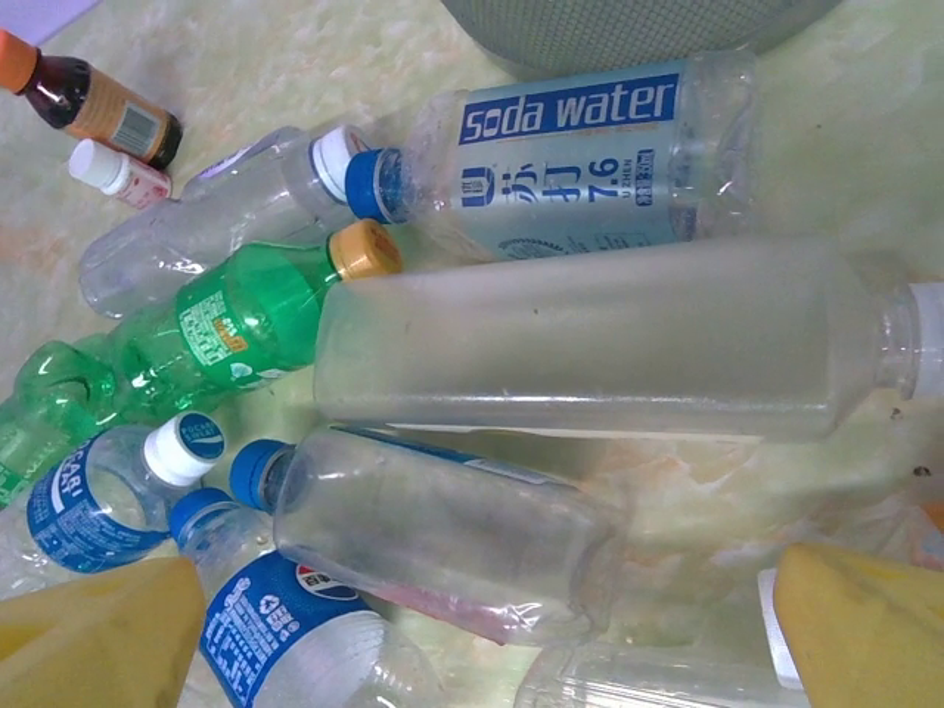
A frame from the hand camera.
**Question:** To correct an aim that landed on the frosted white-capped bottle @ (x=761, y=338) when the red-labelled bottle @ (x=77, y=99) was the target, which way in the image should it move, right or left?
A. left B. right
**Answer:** A.

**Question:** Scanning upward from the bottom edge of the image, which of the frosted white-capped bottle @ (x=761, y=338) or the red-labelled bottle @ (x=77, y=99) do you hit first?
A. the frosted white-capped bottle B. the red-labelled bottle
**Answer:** A.

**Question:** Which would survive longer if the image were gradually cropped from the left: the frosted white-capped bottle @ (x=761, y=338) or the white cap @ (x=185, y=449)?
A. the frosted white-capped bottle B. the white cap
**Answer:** A.

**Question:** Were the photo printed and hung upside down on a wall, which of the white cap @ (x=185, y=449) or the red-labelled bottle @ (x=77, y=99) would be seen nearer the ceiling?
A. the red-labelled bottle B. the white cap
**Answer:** B.

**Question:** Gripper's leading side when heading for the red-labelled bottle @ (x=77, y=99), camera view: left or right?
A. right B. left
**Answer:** B.

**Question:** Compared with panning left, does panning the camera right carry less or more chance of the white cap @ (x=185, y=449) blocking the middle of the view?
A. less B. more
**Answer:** A.

